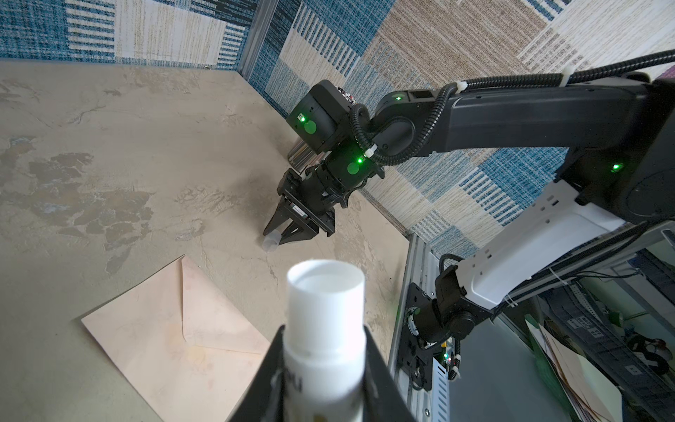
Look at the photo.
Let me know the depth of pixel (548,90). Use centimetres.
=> about 22.4 cm
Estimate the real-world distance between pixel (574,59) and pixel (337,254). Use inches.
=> about 23.1 in
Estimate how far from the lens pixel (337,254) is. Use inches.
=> about 18.9 in
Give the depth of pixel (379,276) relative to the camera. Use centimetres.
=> about 51.3 cm
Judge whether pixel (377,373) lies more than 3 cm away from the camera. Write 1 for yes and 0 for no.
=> 1
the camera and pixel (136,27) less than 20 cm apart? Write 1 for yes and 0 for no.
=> 0
